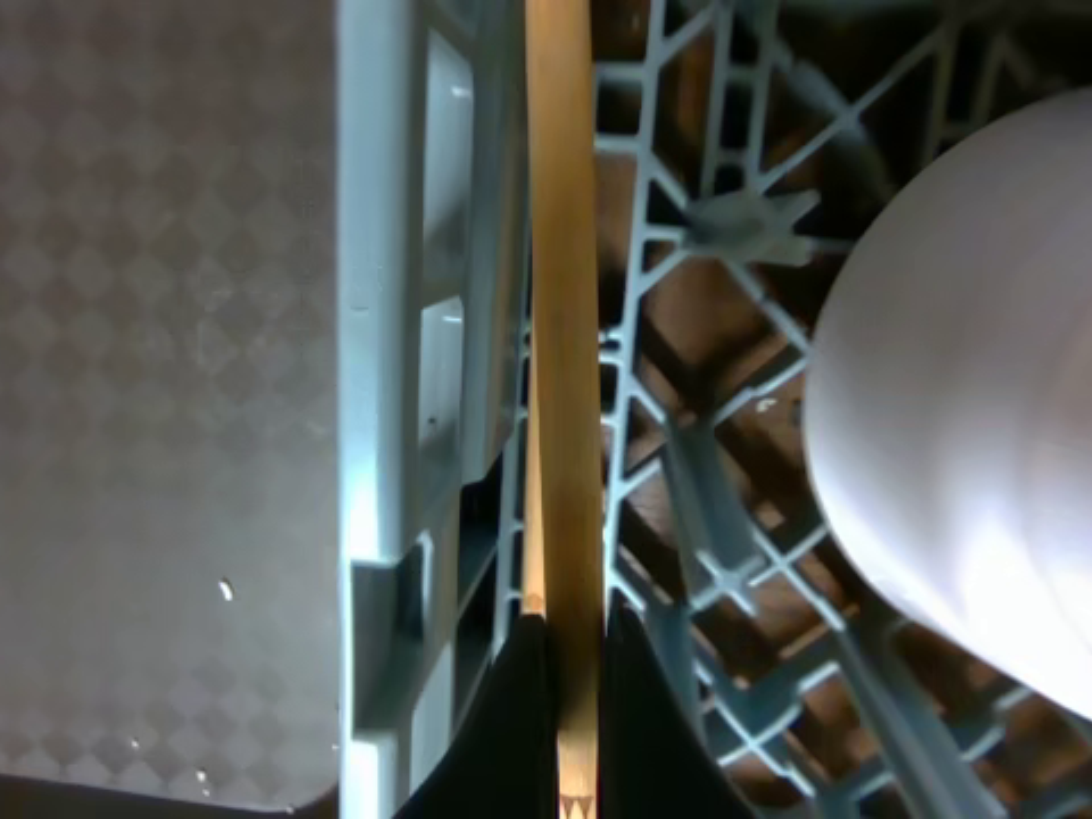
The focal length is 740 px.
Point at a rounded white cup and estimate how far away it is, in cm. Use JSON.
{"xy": [1072, 410], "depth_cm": 10.2}
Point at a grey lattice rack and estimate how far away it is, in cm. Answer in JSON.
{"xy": [387, 342], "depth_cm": 10.3}
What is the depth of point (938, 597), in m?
0.12
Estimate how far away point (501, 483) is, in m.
0.19
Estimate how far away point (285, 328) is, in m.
0.20
